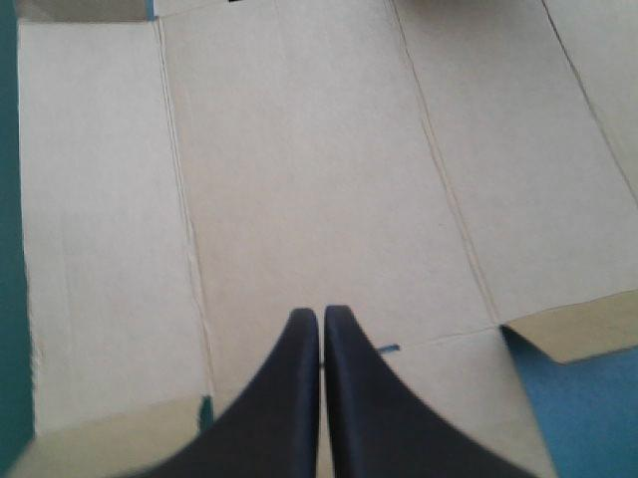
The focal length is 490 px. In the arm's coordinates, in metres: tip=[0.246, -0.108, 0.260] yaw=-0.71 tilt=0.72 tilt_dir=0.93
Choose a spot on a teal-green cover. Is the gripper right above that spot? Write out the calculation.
Teal-green cover: at (16, 397)
Where the gripper would land: (341, 375)
Gap right in the image: about -0.202 m
Gap up in the image: about -0.005 m
Image right, in the arm's axes = (cos(yaw), sin(yaw)) = (cos(-0.71), sin(-0.71)) = (0.758, -0.652)
Image up, in the arm's axes = (-sin(yaw), cos(yaw)) = (0.652, 0.758)
Move = gap right * image right + gap up * image up = -0.202 * (0.758, -0.652) + (-0.005) * (0.652, 0.758) = (-0.156, 0.128) m
New position = tip + move = (0.246, -0.108) + (-0.156, 0.128) = (0.090, 0.020) m
Length of the move = sqrt((-0.156)^2 + 0.128^2) = 0.202 m
Lined up (within 0.02 m)? 0.202 >= 0.02, so no
